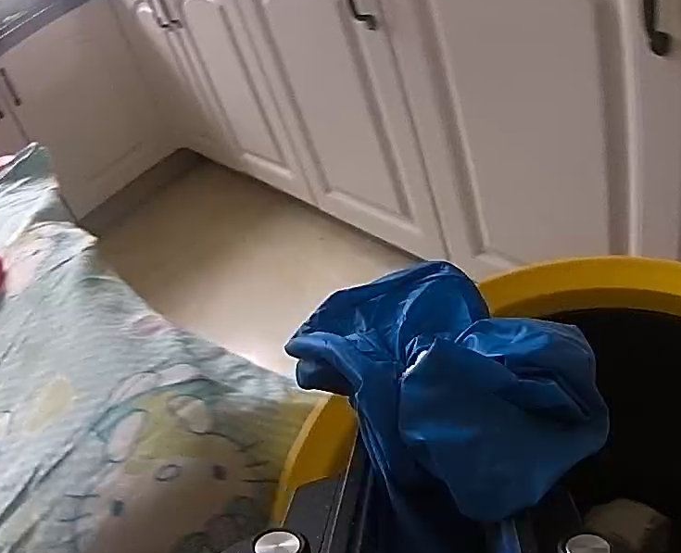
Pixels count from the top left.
### So is the spot at (219, 99) further from the camera than 800 mm, would you say? True or false?
True.

### Relative to the camera, is the spot at (439, 284) farther off than the spot at (501, 24)? True or false?
False.

### depth from camera for the spot at (15, 542)
No need to be exact.
200 mm.

### Distance of the spot at (461, 534) from the lens? No need to be exact.
95 mm.

### What's the z-distance of the spot at (24, 268) from the camera? No need to be exact.
390 mm.

